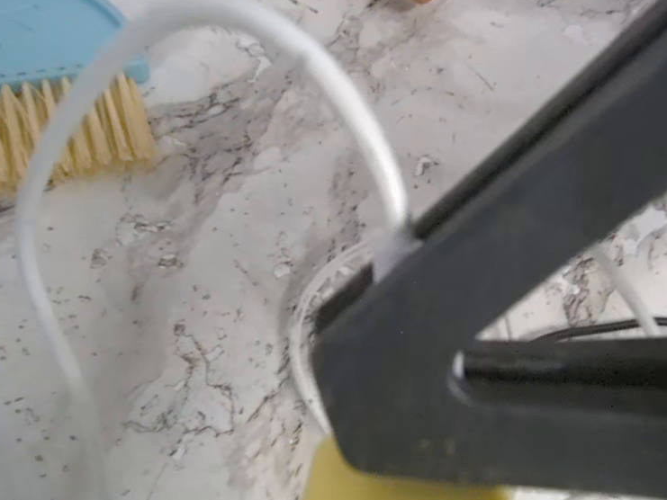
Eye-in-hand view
Which is nearest the camera out of the surface at 130,495 and the surface at 321,235? Tell me briefly. -> The closer one is the surface at 130,495.
So which is further, the surface at 504,286 or the surface at 309,162? Tell me briefly. -> I think the surface at 309,162.
